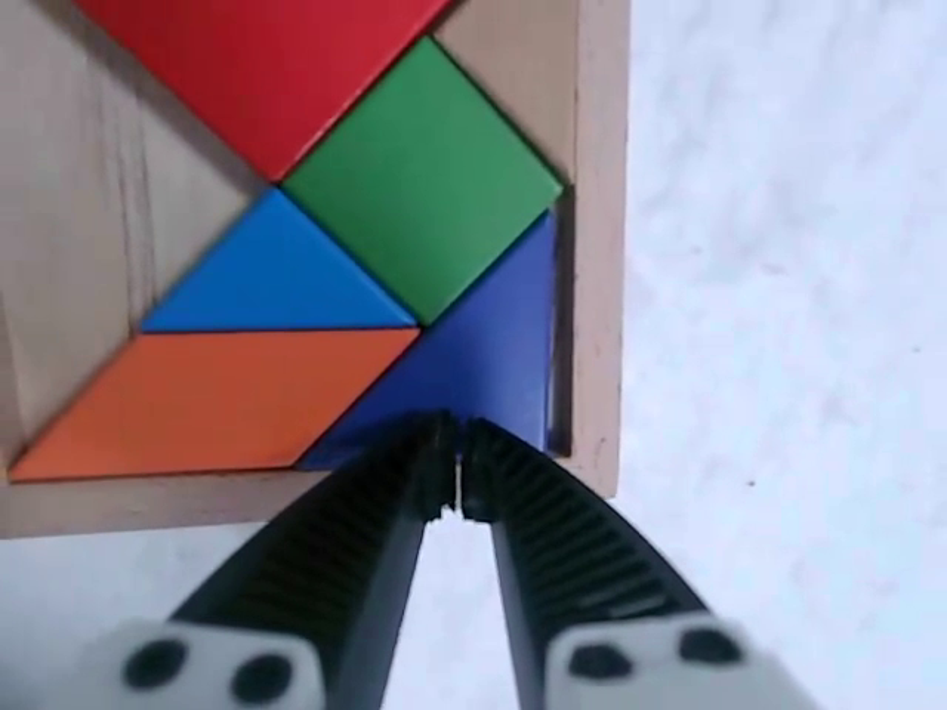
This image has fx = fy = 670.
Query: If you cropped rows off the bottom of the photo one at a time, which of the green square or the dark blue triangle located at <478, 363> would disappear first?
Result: the dark blue triangle
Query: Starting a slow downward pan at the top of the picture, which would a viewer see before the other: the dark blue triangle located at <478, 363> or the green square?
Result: the green square
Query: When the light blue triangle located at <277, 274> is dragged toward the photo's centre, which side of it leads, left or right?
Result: right
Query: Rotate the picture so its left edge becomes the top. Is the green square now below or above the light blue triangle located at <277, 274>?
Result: below
